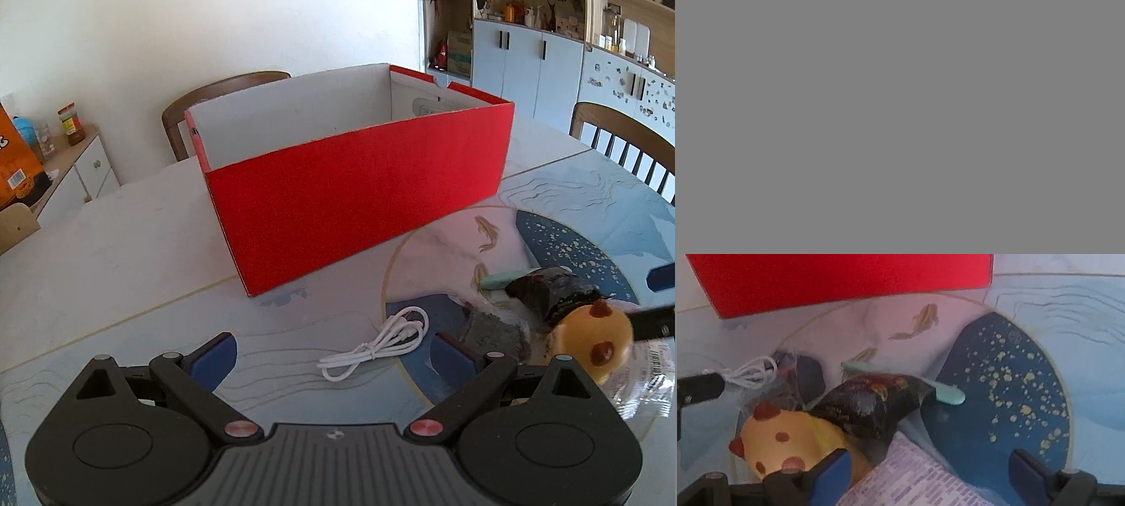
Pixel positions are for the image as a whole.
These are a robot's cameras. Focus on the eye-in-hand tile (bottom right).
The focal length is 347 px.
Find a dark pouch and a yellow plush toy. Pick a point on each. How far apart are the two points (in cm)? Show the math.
Dark pouch: at (874, 403), depth ≈ 18.6 cm
Yellow plush toy: at (786, 438), depth ≈ 14.4 cm
Difference across the image ≈ 3.7 cm
Depth difference = 18.6 − 14.4 = 4.2 cm
Distance = √(difference across the image² + depth difference²) = √(3.7² + 4.2²) = 5.6 cm
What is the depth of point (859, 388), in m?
0.20
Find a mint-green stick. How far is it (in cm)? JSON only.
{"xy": [951, 394], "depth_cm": 22.9}
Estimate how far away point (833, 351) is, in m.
0.27
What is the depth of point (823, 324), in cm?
29.4
